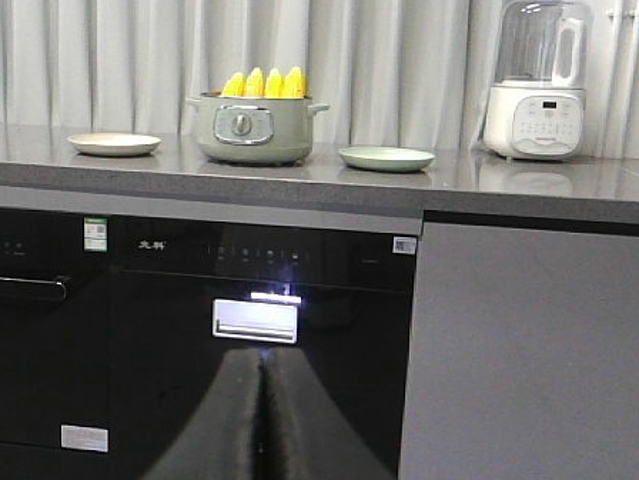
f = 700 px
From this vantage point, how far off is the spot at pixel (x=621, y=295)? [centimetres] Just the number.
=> 128.5
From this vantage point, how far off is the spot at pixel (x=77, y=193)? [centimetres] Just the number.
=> 131.6
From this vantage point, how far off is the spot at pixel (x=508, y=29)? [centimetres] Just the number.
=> 172.6
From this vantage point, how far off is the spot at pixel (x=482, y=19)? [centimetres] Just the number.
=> 178.7
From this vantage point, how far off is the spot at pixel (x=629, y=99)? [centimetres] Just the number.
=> 179.0
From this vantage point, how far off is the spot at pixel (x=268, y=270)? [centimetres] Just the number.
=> 132.7
